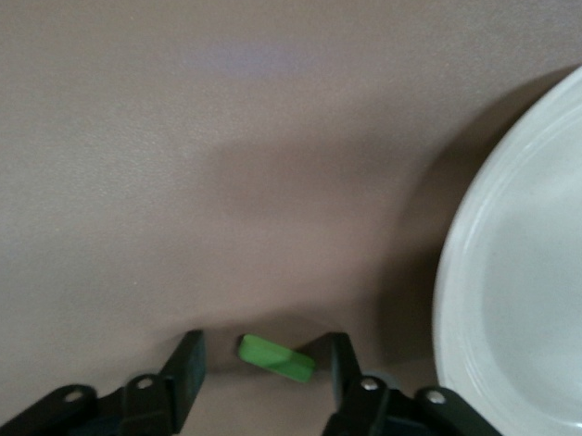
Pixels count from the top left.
**Question:** Work out how far pixel x=229, y=28 is from the camera's viewpoint.
**Answer:** 13.3 centimeters

**Question:** Let me check the distance from pixel x=406, y=51 to the beige plate at x=514, y=293.
**Answer:** 10.5 centimeters

**Question:** What distance is the beige plate at x=514, y=293 from the camera at?
**Answer:** 14.3 centimeters

**Question:** How far does the camera sit from pixel x=384, y=282?
**Answer:** 14.7 centimeters

**Question:** depth of pixel x=209, y=324
**Answer:** 15.1 centimeters

**Question:** how far apart pixel x=377, y=173 and pixel x=219, y=150
**Answer:** 6.3 centimeters

**Question:** depth of pixel x=111, y=17
**Answer:** 13.3 centimeters

**Question:** Tell me the distance from the viewpoint to pixel x=219, y=150.
**Answer:** 14.0 centimeters

